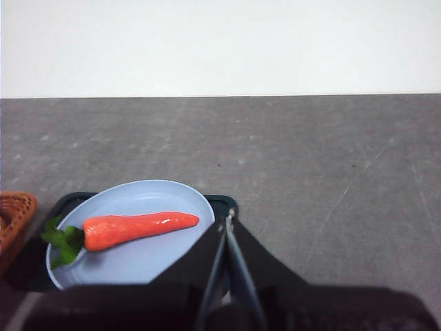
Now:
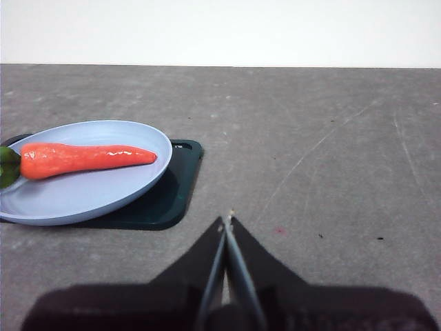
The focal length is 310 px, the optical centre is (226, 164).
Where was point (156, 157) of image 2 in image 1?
[198, 220]
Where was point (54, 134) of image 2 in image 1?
[103, 198]
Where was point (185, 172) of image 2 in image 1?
hidden
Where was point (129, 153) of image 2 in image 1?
[176, 220]
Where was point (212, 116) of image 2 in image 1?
[240, 162]
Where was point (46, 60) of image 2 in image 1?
[71, 94]
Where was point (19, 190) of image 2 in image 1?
[83, 260]
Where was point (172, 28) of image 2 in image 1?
[193, 63]
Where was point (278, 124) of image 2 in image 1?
[303, 171]
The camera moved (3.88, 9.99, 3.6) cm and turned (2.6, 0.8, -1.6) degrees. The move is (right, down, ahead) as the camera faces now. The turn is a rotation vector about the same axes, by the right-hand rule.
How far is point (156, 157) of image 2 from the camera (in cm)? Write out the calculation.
In image 1: (198, 220)
Lens distortion: small
With the camera's turn undone = (198, 220) rotated by (-2.6, -0.8, 1.6) degrees = (192, 234)
Shift in y = 234 − 157 = 77 px
Pixels from centre = 234 − 164 = 70 px
Depth = (focal length × move down − pixels from centre × move ahead) / shift = (310 × 9.99 − 70 × 3.6) / 77 = (3096.9 − 252) / 77 = 2844.9 / 77 = 36.9 cm
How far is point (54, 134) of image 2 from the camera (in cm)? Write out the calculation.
In image 1: (103, 198)
Lens distortion: small
With the camera's turn undone = (103, 198) rotated by (-2.6, -0.8, 1.6) degrees = (96, 209)
Shift in y = 209 − 134 = 75 px
Pixels from centre = 209 − 164 = 45 px
Depth = (focal length × move down − pixels from centre × move ahead) / shift = (310 × 9.99 − 45 × 3.6) / 75 = (3096.9 − 162) / 75 = 2934.9 / 75 = 39.1 cm
